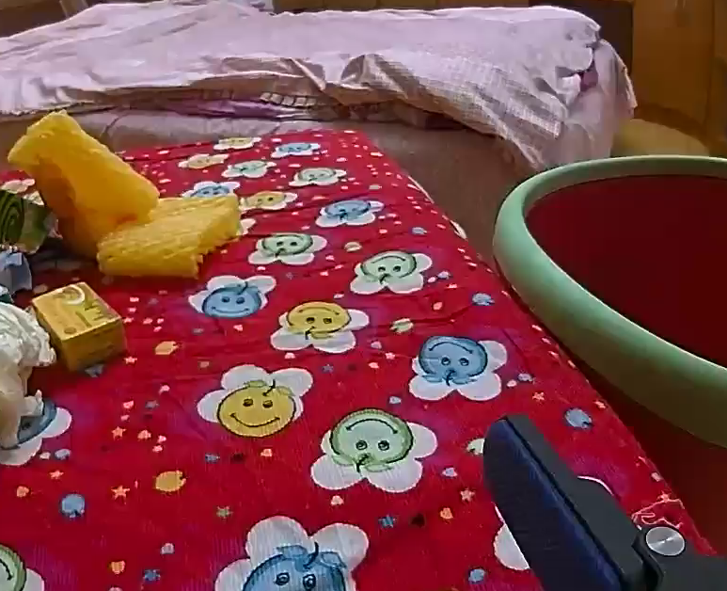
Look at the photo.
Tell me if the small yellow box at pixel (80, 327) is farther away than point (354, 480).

Yes.

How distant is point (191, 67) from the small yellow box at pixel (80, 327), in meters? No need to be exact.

1.11

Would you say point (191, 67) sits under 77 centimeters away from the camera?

No.

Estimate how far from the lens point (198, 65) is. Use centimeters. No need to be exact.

115

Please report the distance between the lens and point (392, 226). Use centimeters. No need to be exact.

31

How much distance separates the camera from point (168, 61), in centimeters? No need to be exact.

133

